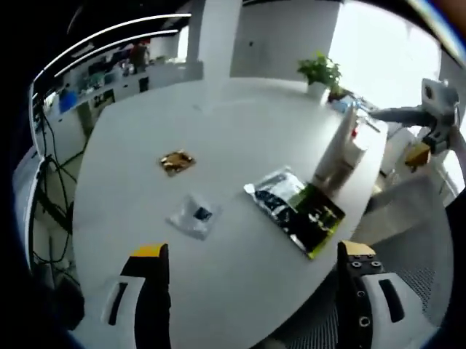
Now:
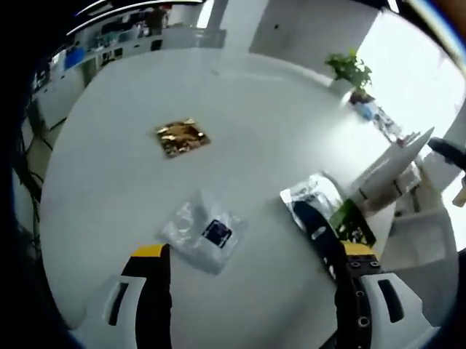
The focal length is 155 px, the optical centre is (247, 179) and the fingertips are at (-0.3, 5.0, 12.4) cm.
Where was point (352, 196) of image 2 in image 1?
[311, 181]
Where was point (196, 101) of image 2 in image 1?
[185, 134]
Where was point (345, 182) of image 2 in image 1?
[310, 171]
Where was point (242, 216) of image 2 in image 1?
[218, 204]
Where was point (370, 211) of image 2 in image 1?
[334, 190]
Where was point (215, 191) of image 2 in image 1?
[201, 191]
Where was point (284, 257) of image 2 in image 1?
[250, 227]
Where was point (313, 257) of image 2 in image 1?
[274, 227]
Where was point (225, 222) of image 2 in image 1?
[207, 208]
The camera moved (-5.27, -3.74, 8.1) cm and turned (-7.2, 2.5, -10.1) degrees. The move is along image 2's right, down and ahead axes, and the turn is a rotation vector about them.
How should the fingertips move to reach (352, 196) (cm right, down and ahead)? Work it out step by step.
In image 1: (311, 181)
Lens distortion: too large to triangulate
Depth ≈ 20.5 cm
Right of the camera ≈ 16.5 cm
Down from the camera ≈ 2.8 cm
Offset = (right, down, depth) − fingertips = (16.5, 2.8, 20.5) − (-0.3, 5.0, 12.4) = (16.8, -2.2, 8.1) cm
Is that point where the fingertips would close? no
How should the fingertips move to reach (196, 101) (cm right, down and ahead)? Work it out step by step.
In image 1: (185, 134)
Lens distortion: too large to triangulate
Depth ≈ 25.2 cm
Right of the camera ≈ -9.5 cm
Down from the camera ≈ -14.6 cm
Offset = (right, down, depth) − fingertips = (-9.5, -14.6, 25.2) − (-0.3, 5.0, 12.4) = (-9.2, -19.6, 12.8) cm
Is that point where the fingertips would close? no
